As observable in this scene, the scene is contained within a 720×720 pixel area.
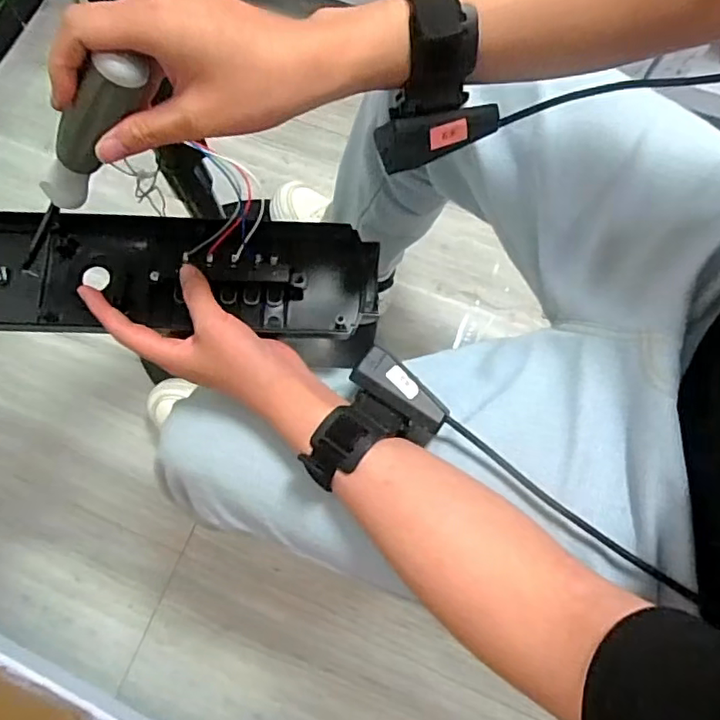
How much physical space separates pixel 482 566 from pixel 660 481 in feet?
0.424

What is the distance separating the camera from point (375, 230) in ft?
2.561

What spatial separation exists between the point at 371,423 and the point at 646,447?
0.175m

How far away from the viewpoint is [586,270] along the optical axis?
45.0 centimetres

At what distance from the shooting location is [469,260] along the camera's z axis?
1060 mm

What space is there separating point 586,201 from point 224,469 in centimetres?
34.8

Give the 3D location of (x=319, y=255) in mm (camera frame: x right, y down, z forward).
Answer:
(-32, -83, 457)

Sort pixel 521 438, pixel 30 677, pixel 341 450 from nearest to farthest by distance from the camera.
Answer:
1. pixel 341 450
2. pixel 521 438
3. pixel 30 677

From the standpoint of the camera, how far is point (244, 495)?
16.52 inches

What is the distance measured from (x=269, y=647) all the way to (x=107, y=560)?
291 mm

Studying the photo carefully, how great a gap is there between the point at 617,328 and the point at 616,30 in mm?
196

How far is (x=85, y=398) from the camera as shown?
987 millimetres

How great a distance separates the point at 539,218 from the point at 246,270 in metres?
0.243

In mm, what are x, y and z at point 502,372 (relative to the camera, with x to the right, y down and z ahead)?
(112, 9, 466)

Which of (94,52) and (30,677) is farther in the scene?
(30,677)

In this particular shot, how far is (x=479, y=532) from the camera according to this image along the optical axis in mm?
342

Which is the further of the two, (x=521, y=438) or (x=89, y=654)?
(x=89, y=654)

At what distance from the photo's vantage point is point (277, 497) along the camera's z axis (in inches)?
16.33

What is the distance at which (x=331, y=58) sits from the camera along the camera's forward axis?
0.291 metres

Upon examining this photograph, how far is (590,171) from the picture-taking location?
1.550ft

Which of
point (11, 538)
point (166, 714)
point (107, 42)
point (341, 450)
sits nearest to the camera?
point (107, 42)

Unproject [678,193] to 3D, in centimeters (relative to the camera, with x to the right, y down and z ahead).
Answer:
(24.1, -12.7, 45.1)
